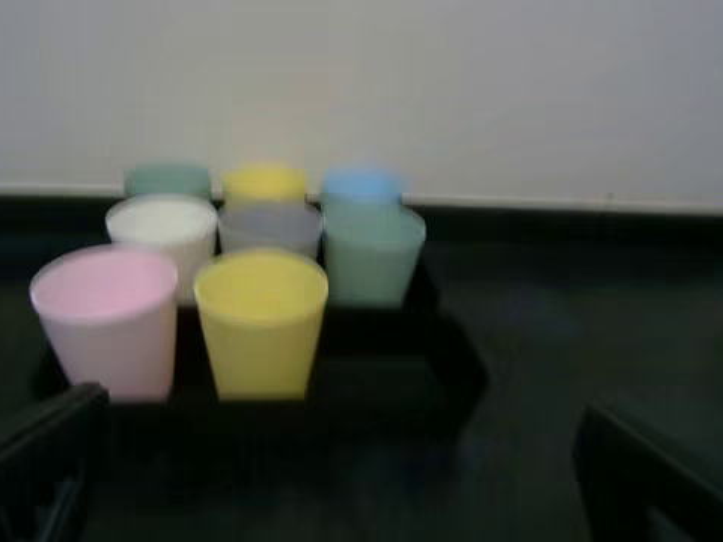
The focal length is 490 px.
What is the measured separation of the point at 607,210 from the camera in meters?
0.570

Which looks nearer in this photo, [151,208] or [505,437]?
[505,437]

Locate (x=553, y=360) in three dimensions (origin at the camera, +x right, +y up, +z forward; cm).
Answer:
(14.7, -6.9, 38.9)

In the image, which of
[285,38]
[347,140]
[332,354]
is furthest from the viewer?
[347,140]

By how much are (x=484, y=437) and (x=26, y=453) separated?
28.4 cm

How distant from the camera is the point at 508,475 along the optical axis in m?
0.288

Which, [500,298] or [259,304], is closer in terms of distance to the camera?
[259,304]

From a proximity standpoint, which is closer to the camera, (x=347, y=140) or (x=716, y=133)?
(x=347, y=140)

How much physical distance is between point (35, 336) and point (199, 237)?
0.496ft

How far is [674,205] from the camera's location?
593 mm

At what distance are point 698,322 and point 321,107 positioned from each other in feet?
1.306

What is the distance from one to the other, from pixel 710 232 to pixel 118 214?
2.097ft

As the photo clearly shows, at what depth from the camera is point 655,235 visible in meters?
0.593

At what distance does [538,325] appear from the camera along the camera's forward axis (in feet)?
1.411

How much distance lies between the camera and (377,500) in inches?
10.32

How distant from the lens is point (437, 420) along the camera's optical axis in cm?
29.3

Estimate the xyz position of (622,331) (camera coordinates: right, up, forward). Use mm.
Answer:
(223, -53, 440)

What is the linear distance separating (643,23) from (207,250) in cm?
45.7

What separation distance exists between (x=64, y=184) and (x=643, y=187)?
2.035 feet

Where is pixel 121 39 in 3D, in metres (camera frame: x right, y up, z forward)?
(-0.208, 0.201, 0.404)

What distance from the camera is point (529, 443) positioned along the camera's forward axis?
1.022 ft

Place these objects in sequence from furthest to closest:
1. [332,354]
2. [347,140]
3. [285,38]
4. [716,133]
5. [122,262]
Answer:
1. [716,133]
2. [347,140]
3. [285,38]
4. [332,354]
5. [122,262]

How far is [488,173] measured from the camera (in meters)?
0.530
